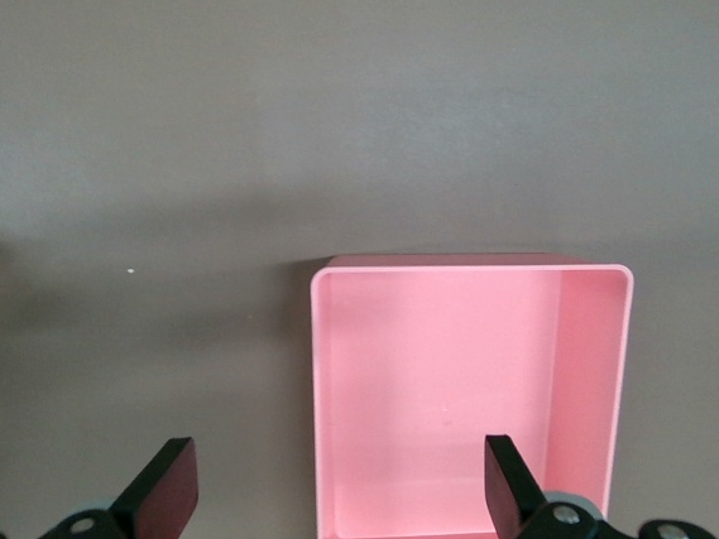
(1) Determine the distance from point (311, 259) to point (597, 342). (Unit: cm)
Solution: 25.4 centimetres
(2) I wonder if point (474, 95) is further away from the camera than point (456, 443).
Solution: No
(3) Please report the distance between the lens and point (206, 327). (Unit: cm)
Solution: 45.5 centimetres
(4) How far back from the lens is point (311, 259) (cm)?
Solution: 44.5 centimetres
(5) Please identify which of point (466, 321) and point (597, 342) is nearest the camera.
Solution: Point (597, 342)
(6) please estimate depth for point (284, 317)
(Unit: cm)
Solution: 45.6 centimetres
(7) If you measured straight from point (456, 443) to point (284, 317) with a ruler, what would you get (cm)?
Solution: 21.6 centimetres
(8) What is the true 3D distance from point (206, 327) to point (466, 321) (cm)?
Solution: 24.3 centimetres
